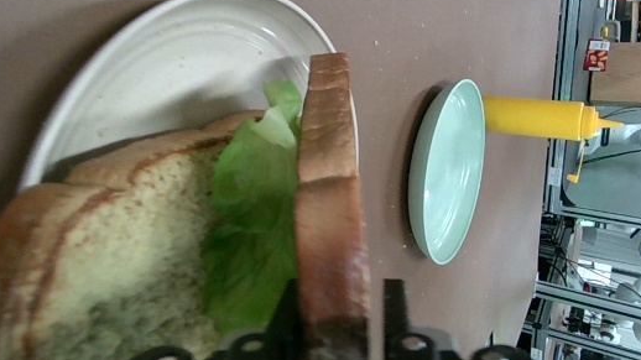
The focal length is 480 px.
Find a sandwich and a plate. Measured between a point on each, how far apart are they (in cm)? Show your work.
Sandwich: pixel (123, 259), depth ≈ 15.4 cm
Plate: pixel (444, 176), depth ≈ 56.1 cm
Difference in the image plane ≈ 16.3 cm
Depth difference = 56.1 − 15.4 = 40.7 cm
Distance = √(difference in the image plane² + depth difference²) = √(16.3² + 40.7²) = 43.8 cm
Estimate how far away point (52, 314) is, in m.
0.130
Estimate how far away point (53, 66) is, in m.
0.169
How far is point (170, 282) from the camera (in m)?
0.177
